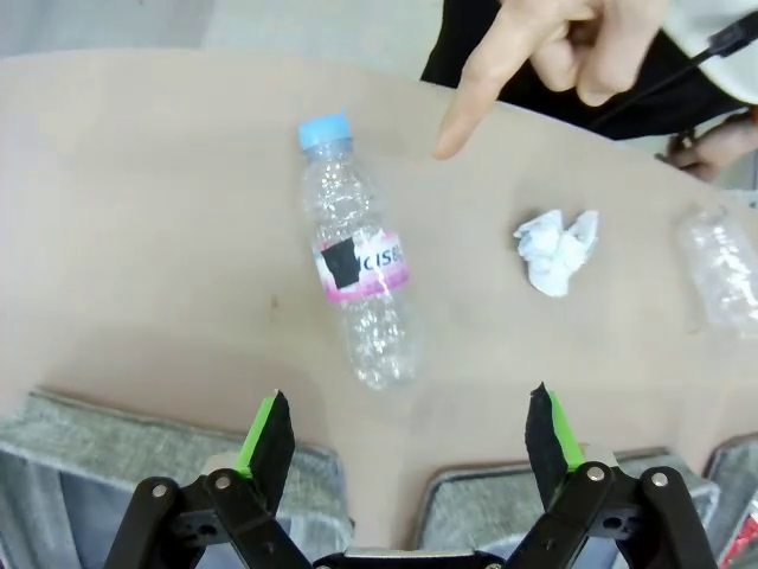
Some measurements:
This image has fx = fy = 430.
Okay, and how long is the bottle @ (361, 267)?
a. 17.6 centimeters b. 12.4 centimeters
a
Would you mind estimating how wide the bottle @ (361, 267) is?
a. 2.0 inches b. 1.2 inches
a
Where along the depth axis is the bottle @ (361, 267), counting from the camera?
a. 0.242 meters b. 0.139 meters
a
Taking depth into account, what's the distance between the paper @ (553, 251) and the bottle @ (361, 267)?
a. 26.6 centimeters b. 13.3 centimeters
b
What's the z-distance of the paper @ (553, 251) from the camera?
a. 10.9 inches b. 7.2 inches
a
